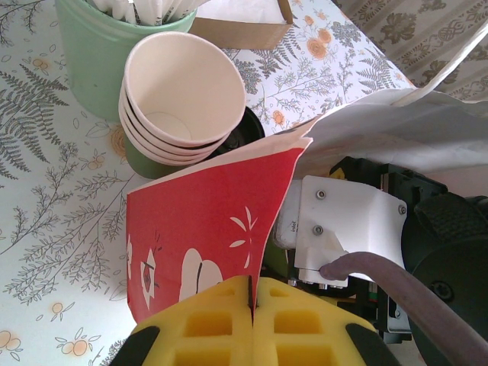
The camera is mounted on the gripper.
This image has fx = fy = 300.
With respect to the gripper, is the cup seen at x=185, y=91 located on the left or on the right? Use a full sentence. Compared with the jaws, the cup seen at x=185, y=91 is off to the left.
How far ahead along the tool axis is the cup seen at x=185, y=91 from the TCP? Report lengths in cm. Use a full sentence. The approach-axis offset between the TCP and the cup seen at x=185, y=91 is 21.3 cm.
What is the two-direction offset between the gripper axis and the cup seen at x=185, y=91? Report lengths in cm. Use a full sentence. The in-plane displacement from the gripper axis to the cup seen at x=185, y=91 amounts to 5.9 cm to the left and 2.9 cm up.
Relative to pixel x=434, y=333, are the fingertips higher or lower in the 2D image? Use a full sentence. The fingertips are higher in the 2D image.
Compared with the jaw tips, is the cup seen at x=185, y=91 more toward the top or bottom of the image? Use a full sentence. The cup seen at x=185, y=91 is nearer the top of the image than the jaw tips.
